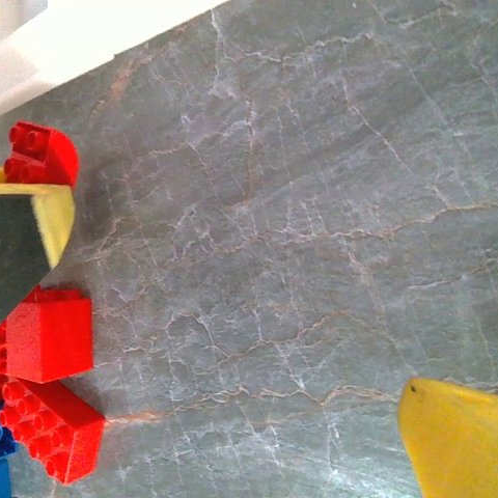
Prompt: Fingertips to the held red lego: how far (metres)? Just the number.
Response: 0.14

